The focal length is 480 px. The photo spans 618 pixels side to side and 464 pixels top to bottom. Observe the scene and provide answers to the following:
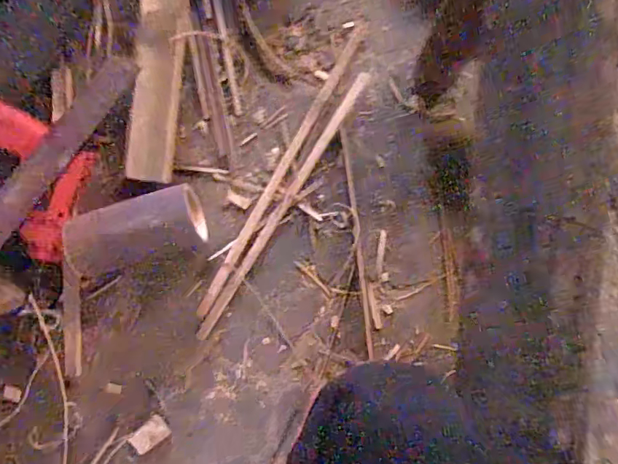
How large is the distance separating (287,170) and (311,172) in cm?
3.2

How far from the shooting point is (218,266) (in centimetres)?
63.6

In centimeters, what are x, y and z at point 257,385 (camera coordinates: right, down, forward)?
(-7.0, 21.0, 65.8)

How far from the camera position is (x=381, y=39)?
2.087 ft

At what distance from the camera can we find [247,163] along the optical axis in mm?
643

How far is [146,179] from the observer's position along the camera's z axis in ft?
2.043

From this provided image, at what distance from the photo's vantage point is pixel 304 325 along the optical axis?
65.3 cm

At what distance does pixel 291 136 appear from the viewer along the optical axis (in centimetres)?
64.2

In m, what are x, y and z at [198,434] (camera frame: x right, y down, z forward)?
(-0.153, 0.280, 0.666)

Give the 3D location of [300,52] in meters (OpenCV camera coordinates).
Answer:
(-0.011, -0.242, 0.650)

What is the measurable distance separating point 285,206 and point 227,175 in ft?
0.288

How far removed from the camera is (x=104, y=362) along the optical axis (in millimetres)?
646

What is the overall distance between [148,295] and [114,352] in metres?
0.088

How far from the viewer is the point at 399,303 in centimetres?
64.5

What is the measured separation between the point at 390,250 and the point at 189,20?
0.403 meters

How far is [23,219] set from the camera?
587mm

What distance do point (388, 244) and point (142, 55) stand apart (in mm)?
407

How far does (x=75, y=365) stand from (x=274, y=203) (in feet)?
1.121
